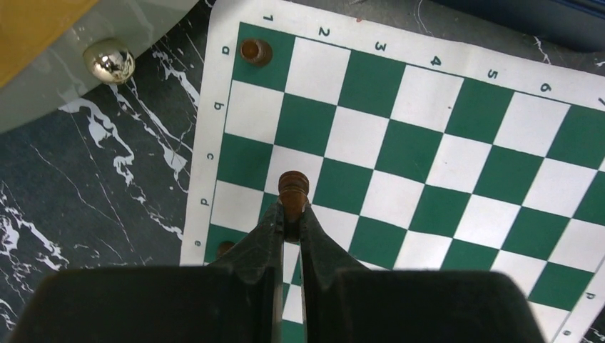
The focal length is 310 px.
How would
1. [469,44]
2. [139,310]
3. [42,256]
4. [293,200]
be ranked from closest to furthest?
[139,310]
[293,200]
[469,44]
[42,256]

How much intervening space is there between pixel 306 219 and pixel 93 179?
8.06 inches

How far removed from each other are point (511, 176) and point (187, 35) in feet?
0.797

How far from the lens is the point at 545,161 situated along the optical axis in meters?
0.209

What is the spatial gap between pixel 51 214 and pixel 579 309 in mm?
435

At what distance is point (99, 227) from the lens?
0.254 metres

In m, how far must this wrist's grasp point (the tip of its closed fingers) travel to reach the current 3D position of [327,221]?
0.091

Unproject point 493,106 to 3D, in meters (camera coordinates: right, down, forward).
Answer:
(0.129, -0.045, 0.201)

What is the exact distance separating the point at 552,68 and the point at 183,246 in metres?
0.289

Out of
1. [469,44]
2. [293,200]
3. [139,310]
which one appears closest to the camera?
[139,310]

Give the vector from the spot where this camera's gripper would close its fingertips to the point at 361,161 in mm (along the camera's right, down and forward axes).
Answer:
(48, -27, 70)

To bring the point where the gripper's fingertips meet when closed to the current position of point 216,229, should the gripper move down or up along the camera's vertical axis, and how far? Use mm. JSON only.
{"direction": "down", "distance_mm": 26}

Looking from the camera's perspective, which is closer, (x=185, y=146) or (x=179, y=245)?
(x=185, y=146)

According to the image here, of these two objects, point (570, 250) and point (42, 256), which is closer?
point (570, 250)

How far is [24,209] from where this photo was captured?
255 mm

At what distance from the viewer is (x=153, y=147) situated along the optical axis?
0.230m

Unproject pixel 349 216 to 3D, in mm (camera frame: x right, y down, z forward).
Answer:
(39, 32, 232)

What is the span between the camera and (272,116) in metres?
0.215

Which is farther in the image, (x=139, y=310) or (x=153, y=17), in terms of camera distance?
(x=153, y=17)

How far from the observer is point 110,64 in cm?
15.2

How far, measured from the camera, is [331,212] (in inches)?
9.15

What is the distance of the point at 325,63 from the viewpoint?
202 millimetres

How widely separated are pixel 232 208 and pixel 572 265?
0.858 feet

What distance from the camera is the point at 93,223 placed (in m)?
0.253

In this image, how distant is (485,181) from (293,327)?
0.636 ft

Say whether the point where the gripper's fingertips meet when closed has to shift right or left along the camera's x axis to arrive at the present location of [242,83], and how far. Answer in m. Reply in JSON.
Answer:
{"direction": "left", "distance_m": 0.035}

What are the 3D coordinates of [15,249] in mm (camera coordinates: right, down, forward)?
(-247, 66, 268)
